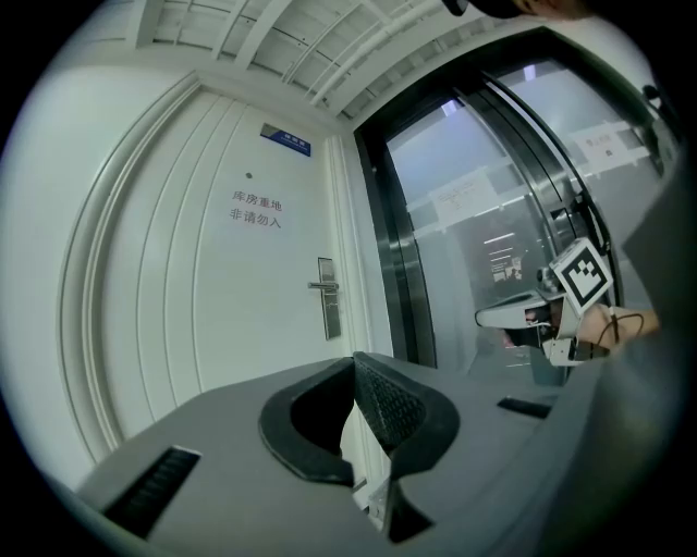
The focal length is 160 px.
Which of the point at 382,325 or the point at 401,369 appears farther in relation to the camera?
the point at 382,325

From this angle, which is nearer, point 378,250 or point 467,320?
point 467,320

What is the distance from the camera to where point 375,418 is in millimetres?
79

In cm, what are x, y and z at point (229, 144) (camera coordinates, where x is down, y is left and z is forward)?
(-55.5, 51.3, 47.3)

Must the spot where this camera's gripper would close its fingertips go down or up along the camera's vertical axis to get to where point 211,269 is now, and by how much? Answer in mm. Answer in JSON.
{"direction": "up", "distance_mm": 75}

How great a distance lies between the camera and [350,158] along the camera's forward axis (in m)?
1.016

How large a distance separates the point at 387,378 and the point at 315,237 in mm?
676

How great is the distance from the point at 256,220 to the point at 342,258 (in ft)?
1.259

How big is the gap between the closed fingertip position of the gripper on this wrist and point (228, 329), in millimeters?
467

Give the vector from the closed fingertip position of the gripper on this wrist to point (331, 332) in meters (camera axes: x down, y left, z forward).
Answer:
(0.168, 0.089, 0.515)

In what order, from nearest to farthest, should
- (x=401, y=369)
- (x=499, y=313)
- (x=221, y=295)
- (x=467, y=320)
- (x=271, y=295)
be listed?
(x=401, y=369) < (x=499, y=313) < (x=221, y=295) < (x=271, y=295) < (x=467, y=320)

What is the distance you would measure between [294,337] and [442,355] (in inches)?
29.60

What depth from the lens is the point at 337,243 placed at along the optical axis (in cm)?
73.8

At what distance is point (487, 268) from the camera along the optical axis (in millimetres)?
644

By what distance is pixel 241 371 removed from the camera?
1.246 ft

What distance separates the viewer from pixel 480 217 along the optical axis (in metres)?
0.665

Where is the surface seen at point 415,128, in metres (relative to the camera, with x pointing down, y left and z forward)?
(-1.087, -0.464, 0.914)

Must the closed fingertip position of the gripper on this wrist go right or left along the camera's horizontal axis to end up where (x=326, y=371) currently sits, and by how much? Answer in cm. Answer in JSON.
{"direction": "left", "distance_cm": 2.3}

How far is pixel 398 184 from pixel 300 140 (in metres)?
0.684

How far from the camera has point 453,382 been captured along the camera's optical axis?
64mm

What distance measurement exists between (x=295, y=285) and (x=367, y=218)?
0.621 metres

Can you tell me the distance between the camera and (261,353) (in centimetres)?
43.6

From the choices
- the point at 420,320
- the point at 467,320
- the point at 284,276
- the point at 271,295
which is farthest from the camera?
the point at 420,320

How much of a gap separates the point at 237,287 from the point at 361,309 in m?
0.482

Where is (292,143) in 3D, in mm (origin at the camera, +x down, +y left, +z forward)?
(-722, 322, 710)

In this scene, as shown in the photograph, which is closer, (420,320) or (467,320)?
(467,320)

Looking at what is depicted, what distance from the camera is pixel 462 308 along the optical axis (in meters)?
0.720
